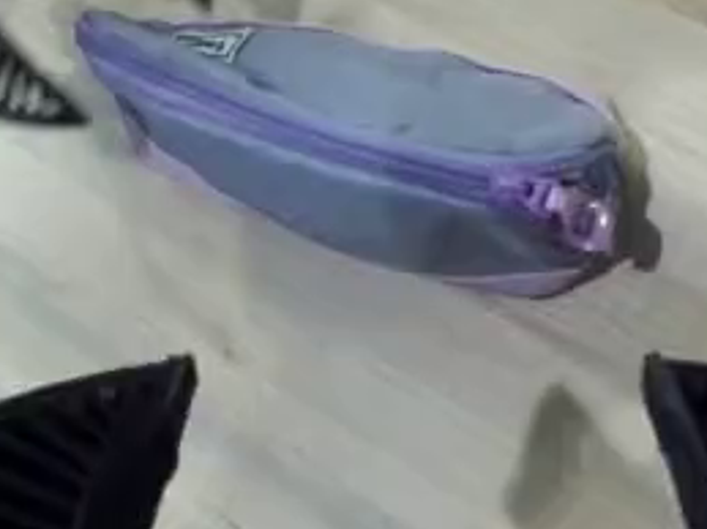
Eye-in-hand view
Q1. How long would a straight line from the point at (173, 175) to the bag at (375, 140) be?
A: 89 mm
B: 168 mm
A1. B

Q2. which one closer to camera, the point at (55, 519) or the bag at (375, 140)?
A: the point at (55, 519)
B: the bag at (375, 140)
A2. A

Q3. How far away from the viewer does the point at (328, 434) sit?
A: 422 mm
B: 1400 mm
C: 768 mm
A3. A

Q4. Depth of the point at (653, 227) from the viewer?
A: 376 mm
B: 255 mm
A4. A

